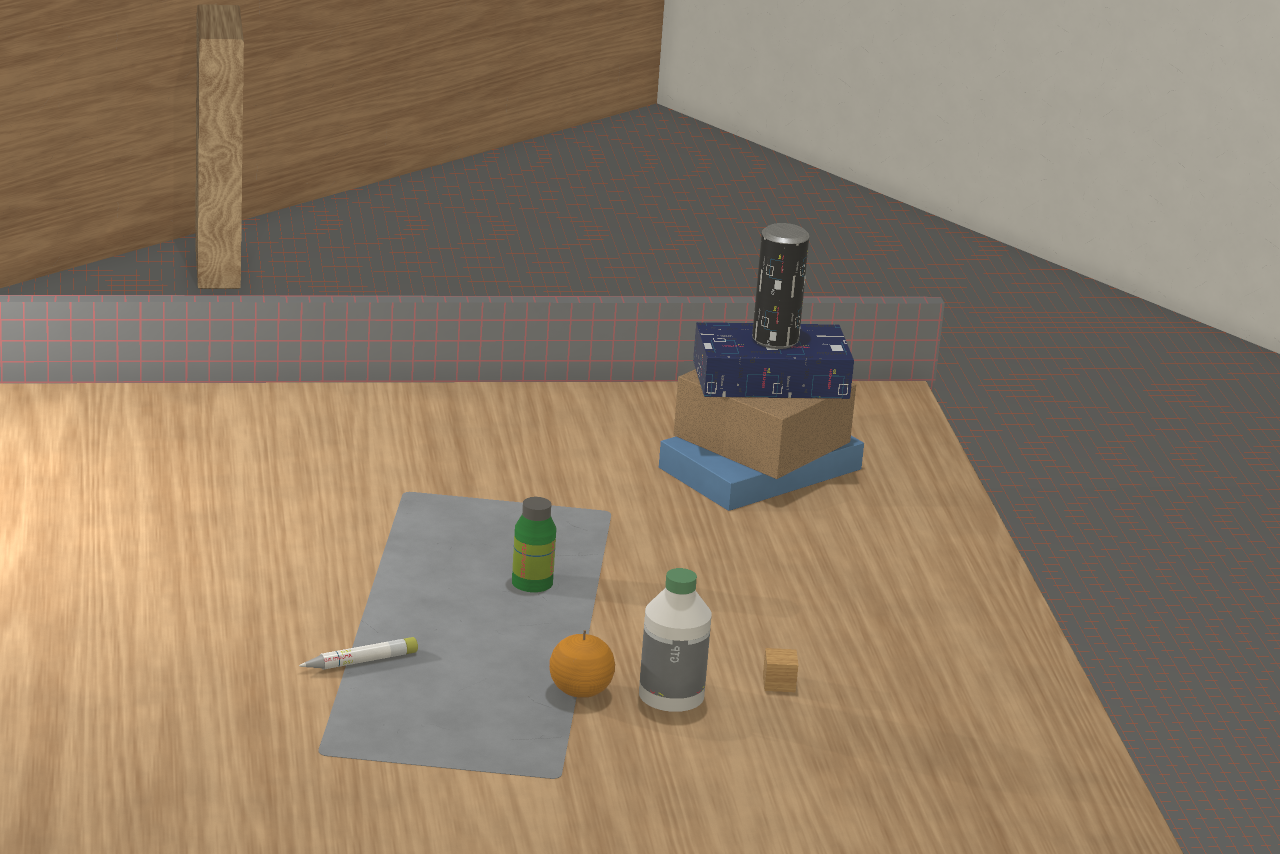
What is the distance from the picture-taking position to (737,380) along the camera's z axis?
3.440 meters

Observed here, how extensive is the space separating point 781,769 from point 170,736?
0.585 metres

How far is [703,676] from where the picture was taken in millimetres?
3046

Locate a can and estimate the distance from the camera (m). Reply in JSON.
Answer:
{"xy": [780, 285], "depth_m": 3.418}

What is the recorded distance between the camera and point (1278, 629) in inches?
198.86

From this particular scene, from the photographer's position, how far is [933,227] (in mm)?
6544

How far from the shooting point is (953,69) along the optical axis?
21.204 ft

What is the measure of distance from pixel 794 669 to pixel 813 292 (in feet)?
10.337

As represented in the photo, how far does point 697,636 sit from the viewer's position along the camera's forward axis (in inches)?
118.62

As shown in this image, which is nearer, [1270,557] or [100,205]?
[1270,557]

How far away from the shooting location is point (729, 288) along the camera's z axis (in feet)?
20.252

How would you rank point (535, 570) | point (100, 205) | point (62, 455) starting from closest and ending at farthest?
point (535, 570) < point (62, 455) < point (100, 205)

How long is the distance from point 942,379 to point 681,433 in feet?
7.861

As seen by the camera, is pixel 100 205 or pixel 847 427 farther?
pixel 100 205

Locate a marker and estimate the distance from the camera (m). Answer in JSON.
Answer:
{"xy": [363, 654], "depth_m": 3.077}

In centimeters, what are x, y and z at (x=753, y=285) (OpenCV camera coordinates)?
(22.8, -28.5, 619.5)

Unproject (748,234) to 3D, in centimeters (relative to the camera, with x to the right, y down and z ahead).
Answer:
(22.7, -40.2, 643.8)

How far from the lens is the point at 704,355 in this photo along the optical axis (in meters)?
3.444

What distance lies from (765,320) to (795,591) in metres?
0.336
